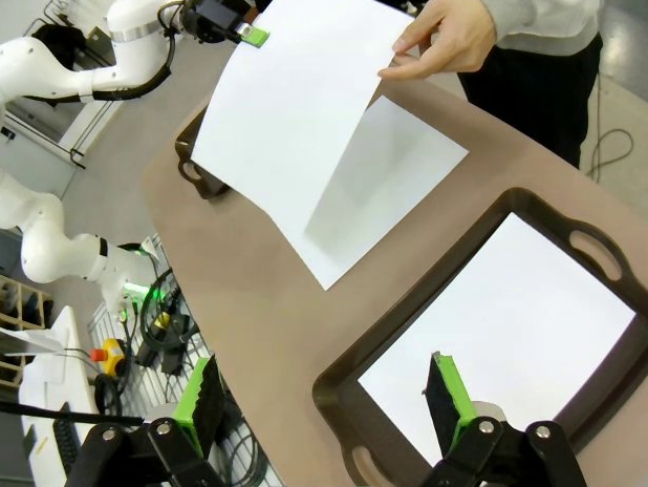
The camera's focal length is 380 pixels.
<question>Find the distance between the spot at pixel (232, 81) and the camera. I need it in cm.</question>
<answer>It's 46.3cm away.</answer>
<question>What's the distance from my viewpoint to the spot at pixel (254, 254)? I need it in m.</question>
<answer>Depth: 0.650m.</answer>
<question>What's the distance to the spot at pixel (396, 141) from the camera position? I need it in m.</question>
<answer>It's 0.591m away.</answer>
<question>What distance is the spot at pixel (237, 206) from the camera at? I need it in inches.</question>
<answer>That's 28.2in.</answer>
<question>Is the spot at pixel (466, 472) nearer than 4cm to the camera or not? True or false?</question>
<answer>False</answer>
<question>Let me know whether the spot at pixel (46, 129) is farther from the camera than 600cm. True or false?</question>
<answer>False</answer>
